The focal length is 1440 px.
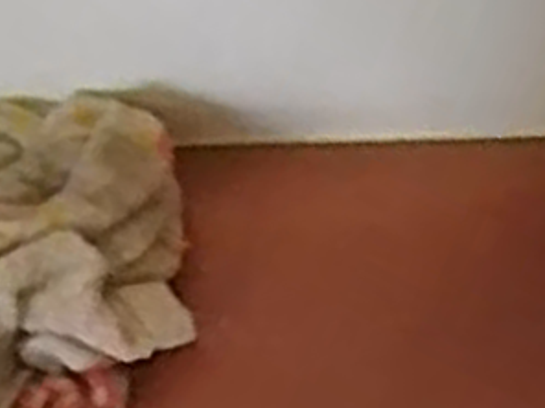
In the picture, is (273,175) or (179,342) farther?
(273,175)

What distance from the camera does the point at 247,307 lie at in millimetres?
643

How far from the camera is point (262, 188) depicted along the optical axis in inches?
26.67

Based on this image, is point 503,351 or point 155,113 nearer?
point 503,351

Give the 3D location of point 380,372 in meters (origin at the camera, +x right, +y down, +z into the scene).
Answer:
(0.046, 0.072, 0.614)

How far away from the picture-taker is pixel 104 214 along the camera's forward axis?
2.029 feet

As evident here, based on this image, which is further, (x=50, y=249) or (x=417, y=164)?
(x=417, y=164)

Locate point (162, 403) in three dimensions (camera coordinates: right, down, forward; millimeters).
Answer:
(-46, 85, 622)

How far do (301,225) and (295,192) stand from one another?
19 millimetres

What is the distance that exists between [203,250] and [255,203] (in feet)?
0.113

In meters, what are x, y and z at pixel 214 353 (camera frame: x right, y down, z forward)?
(-0.025, 0.065, 0.633)

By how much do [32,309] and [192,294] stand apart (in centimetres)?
7.2

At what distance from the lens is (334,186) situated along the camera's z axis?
2.208ft

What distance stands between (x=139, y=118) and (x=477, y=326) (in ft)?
0.573

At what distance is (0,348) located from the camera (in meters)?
0.609

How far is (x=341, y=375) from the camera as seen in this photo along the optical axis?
61.7 centimetres

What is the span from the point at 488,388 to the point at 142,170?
0.175 m

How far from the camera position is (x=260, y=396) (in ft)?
2.036

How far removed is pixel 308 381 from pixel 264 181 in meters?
0.108

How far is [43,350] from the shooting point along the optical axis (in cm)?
61.7

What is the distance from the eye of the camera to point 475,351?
1.993 feet
